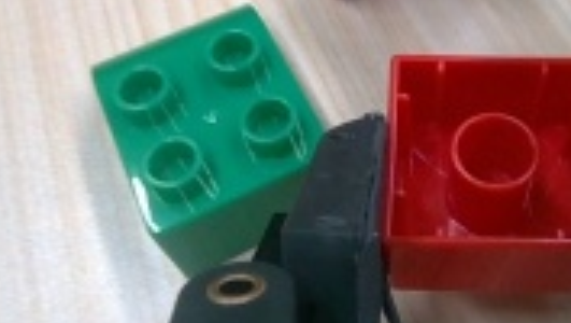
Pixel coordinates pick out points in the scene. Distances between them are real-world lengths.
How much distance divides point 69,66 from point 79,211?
3.5 cm

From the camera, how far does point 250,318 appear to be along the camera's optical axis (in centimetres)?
6.7

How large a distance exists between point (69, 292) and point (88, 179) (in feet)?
0.073

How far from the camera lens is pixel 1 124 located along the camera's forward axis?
15.4 centimetres

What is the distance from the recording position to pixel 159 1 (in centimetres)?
16.5

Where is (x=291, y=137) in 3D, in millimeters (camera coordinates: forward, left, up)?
(115, -2, 4)

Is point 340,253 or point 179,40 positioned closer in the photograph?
point 340,253

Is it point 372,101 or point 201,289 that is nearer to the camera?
point 201,289

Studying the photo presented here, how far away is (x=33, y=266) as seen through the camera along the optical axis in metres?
0.137

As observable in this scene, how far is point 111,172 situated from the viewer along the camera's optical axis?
0.472 ft

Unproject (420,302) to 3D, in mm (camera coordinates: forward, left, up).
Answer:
(115, -23, -23)

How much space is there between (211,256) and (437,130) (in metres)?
0.044

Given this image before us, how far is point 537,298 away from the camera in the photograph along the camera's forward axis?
114 mm

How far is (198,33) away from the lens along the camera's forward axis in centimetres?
13.5

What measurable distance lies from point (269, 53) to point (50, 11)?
6.5 cm

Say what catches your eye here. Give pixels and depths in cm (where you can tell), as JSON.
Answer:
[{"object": "green brick", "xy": [204, 134], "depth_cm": 12.2}, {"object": "red brick", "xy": [495, 172]}]

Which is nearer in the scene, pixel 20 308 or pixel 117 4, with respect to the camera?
pixel 20 308

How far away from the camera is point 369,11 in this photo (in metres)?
0.154
